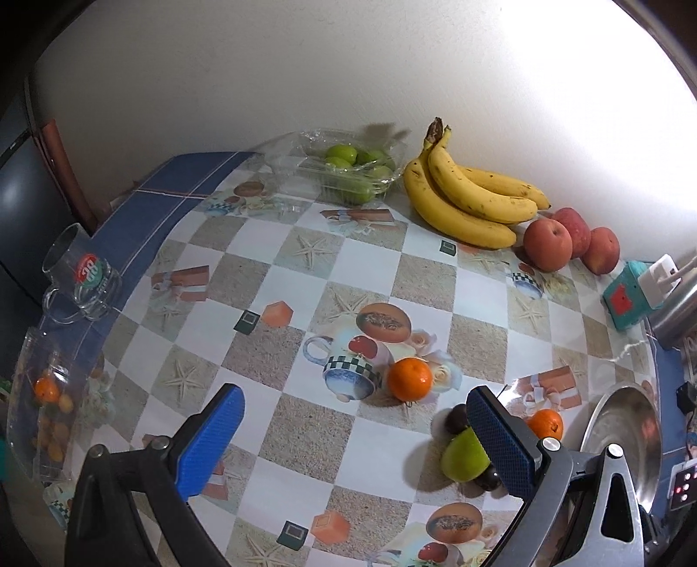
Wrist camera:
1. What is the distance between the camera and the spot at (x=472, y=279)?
I'd say 28.3 cm.
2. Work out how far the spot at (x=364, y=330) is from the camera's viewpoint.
Estimated at 25.1 cm.
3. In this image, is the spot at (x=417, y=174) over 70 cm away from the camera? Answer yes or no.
no
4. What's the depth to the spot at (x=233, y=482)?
Roughly 17.2 cm.
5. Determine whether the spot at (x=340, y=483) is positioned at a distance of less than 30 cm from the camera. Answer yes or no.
yes
